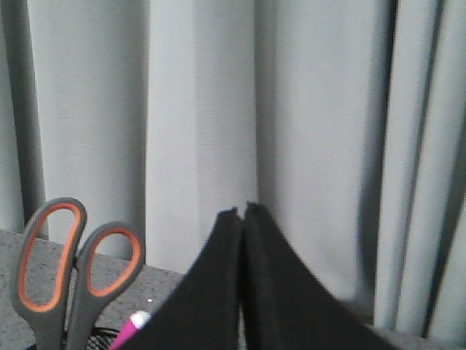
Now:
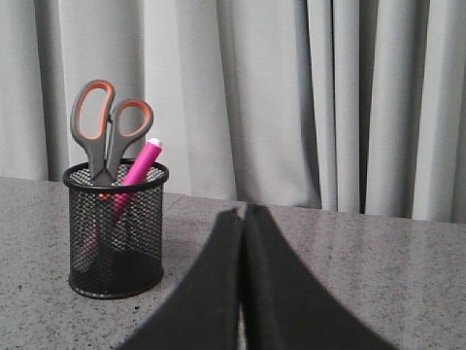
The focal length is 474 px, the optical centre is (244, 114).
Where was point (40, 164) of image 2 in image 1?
[11, 209]
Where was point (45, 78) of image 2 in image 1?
[15, 100]
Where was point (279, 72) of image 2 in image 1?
[335, 134]
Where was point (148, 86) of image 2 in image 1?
[150, 133]
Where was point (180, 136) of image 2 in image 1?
[190, 207]
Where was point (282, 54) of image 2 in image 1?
[344, 111]
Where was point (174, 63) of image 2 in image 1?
[187, 114]
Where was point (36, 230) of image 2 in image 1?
out of view
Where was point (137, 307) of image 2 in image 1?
out of view
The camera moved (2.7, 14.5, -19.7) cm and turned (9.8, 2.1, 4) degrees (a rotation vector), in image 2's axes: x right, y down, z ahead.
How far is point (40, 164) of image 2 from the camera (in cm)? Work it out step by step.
Match in image 1: (11, 209)
Lens distortion: small
With the camera's turn undone = (11, 209) rotated by (-9.8, -2.1, -4) degrees = (-14, 318)
Shift in y = 318 - 164 = 154 px
Pixels from centre = 318 - 114 = 204 px
Depth = (focal length × move down - pixels from centre × move ahead) / shift = (474 × 14.5 - 204 × (-19.7)) / 154 = (6873 - (-4018.8)) / 154 = 10891.8 / 154 = 70.7 cm
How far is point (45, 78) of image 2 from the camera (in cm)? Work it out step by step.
Match in image 1: (15, 100)
Lens distortion: small
With the camera's turn undone = (15, 100) rotated by (-9.8, -2.1, -4) degrees = (-7, 199)
Shift in y = 199 - 78 = 121 px
Pixels from centre = 199 - 114 = 85 px
Depth = (focal length × move down - pixels from centre × move ahead) / shift = (474 × 14.5 - 85 × (-19.7)) / 121 = (6873 - (-1674.5)) / 121 = 8547.5 / 121 = 70.6 cm
